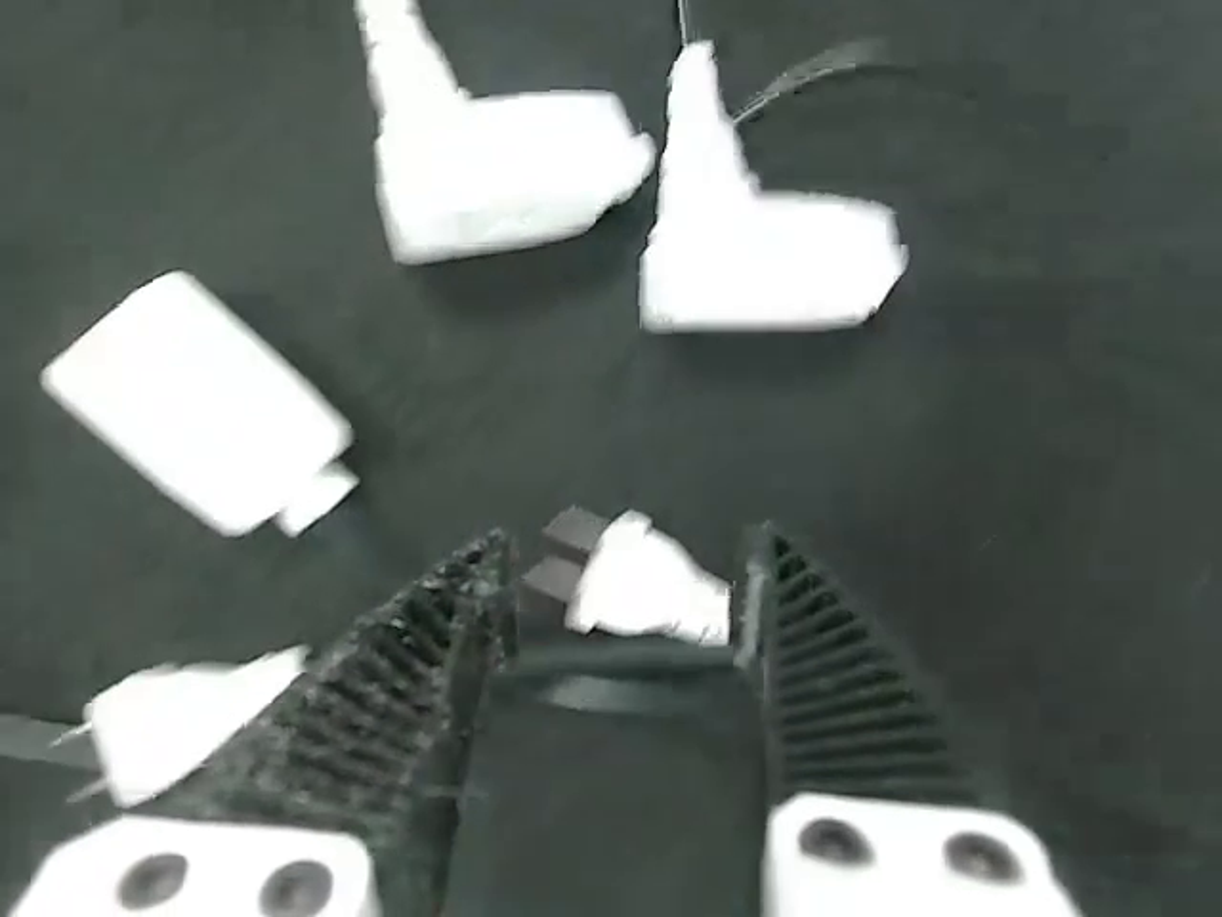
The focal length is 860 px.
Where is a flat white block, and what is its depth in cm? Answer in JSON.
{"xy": [199, 402], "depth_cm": 17.8}
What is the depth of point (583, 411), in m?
0.208
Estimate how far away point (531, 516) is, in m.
0.205
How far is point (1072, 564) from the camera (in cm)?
22.7
